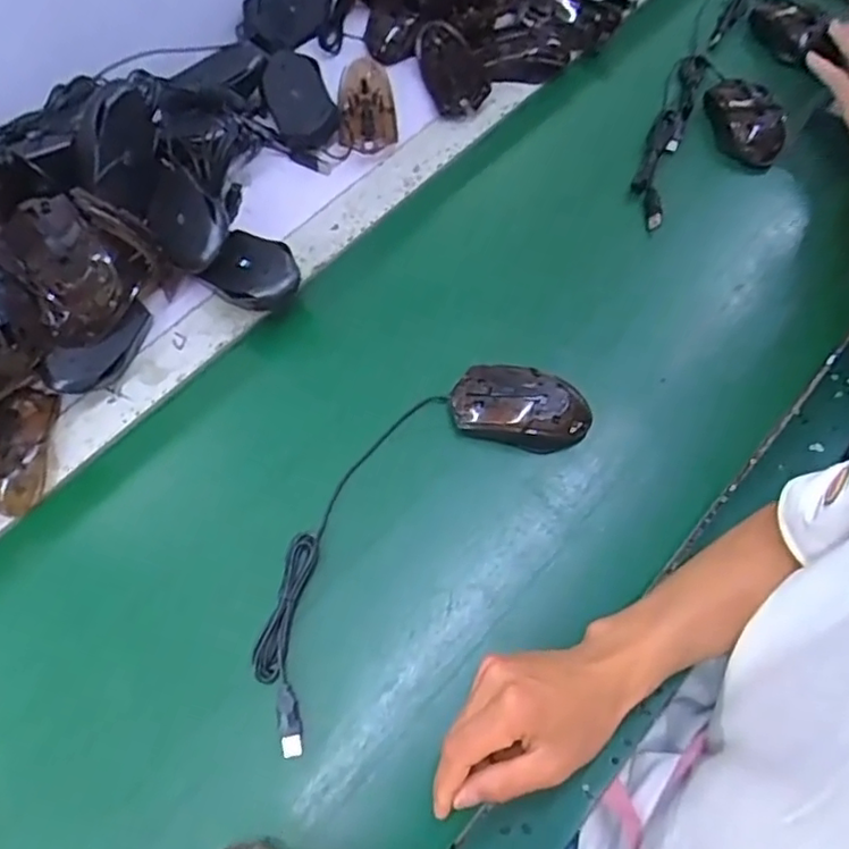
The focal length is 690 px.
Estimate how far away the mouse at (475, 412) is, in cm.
52.6
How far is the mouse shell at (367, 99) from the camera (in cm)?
70.5
